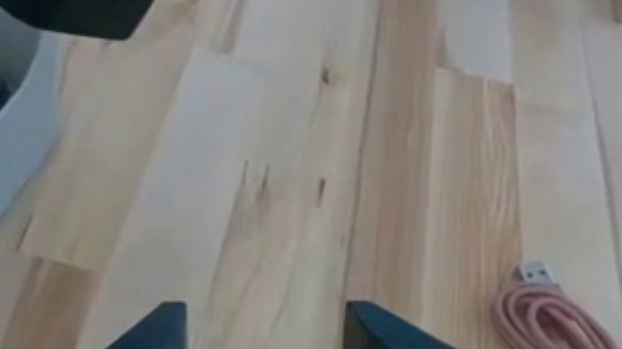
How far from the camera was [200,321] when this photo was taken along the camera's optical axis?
0.26 metres

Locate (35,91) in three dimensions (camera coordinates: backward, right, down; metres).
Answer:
(-0.252, -0.111, -0.034)

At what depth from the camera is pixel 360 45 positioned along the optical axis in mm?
386

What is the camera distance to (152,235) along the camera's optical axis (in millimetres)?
278

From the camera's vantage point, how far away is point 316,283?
279 millimetres

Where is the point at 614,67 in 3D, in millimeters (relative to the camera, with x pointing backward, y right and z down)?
(-415, 174, -61)

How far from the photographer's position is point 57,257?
0.26 meters

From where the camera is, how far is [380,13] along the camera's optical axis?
1.343ft

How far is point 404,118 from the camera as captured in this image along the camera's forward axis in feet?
1.17

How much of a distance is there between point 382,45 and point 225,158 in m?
0.13

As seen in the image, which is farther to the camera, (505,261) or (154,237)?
(505,261)

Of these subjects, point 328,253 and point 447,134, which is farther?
point 447,134

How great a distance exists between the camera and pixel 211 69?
35.1 centimetres

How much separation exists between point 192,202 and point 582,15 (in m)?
0.29

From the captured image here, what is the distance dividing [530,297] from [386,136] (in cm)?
10.5

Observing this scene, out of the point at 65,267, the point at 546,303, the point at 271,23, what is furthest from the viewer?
the point at 271,23

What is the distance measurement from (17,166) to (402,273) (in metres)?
0.17

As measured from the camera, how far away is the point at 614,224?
0.34 metres

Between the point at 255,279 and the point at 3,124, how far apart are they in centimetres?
11.9

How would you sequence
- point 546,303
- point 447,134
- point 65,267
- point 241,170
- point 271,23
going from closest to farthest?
1. point 65,267
2. point 546,303
3. point 241,170
4. point 447,134
5. point 271,23

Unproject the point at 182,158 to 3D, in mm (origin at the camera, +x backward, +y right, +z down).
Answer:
(-309, -62, -8)

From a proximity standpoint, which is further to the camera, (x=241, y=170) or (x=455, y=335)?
(x=241, y=170)

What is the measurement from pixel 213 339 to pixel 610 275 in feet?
0.60
